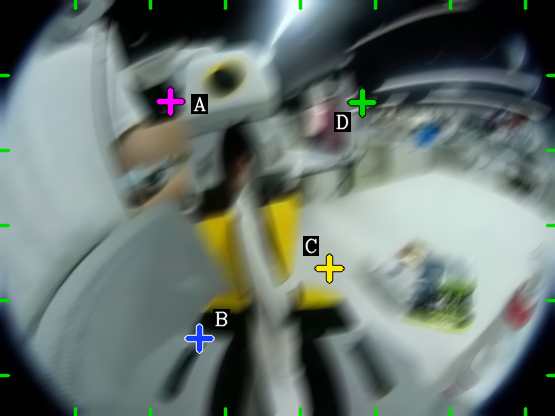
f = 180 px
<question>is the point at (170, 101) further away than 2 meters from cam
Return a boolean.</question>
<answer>True</answer>
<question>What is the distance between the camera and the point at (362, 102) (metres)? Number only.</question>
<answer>4.203</answer>
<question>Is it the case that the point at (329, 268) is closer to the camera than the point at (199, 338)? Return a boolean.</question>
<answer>False</answer>
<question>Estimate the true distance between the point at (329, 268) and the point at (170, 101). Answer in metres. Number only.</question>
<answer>4.972</answer>
